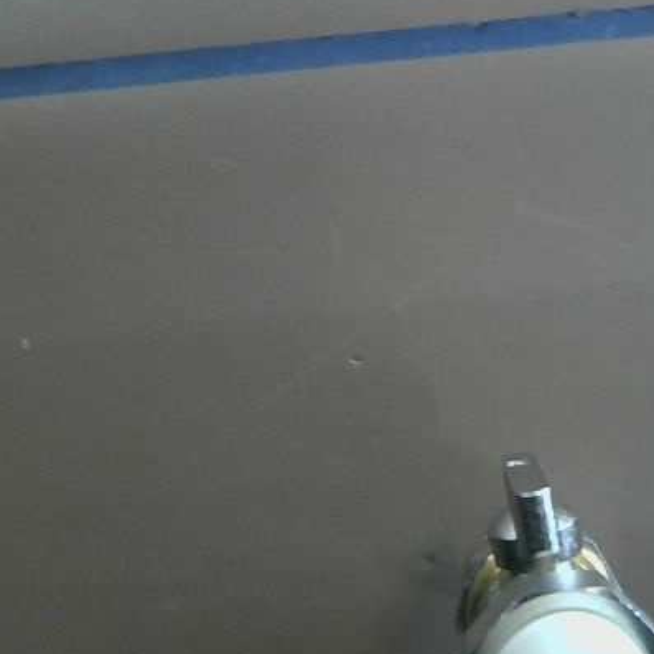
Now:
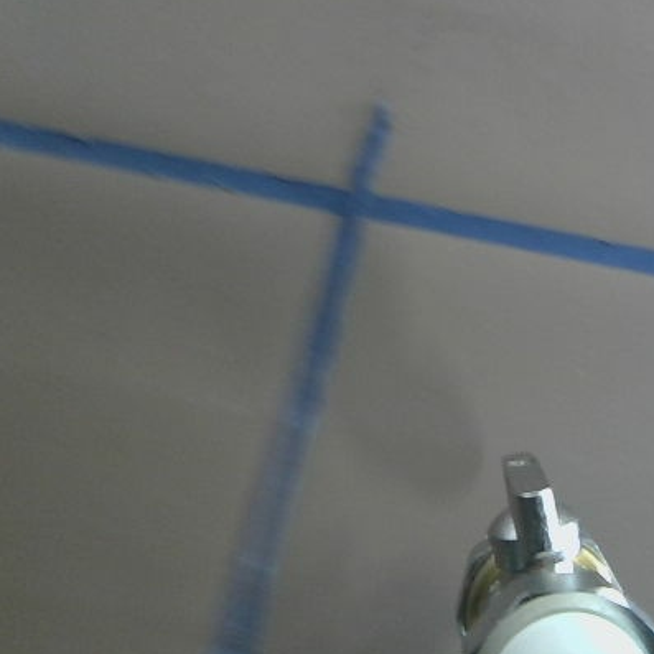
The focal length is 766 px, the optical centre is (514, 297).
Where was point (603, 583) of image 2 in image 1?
moved
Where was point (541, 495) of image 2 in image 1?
moved
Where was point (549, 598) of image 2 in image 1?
moved
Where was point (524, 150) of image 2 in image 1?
out of view
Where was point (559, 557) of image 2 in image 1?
moved
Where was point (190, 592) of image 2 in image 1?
out of view
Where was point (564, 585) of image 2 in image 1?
moved
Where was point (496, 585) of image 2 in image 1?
moved
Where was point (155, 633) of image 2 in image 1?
out of view
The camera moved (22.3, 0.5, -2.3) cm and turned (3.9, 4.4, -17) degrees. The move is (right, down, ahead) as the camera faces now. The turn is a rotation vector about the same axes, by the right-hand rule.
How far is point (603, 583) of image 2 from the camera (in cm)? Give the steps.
Same point in image 1: it moved, so can't triangulate
Depth: about 18.1 cm
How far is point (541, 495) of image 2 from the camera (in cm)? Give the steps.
Same point in image 1: it moved, so can't triangulate
Depth: about 19.4 cm
